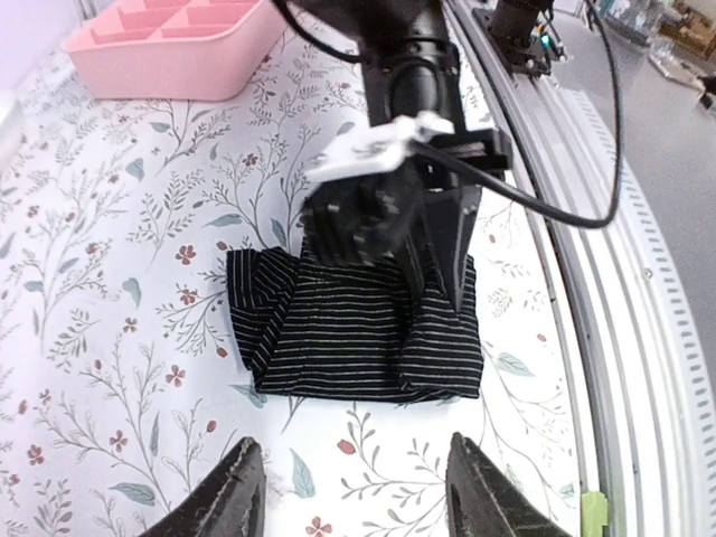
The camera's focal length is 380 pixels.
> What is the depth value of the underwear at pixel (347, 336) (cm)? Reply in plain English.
In camera coordinates, the underwear at pixel (347, 336) has a depth of 23.1 centimetres.
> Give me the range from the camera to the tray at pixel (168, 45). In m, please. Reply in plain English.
The depth of the tray at pixel (168, 45) is 0.294 metres.
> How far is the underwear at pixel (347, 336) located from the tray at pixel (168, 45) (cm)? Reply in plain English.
The segment joining the underwear at pixel (347, 336) and the tray at pixel (168, 45) has a length of 31.3 centimetres.
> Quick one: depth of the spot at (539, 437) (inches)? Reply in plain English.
Looking through the camera, the spot at (539, 437) is about 8.5 inches away.
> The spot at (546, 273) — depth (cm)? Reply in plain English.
The spot at (546, 273) appears at a camera distance of 30.5 centimetres.
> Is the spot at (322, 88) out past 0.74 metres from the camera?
No.
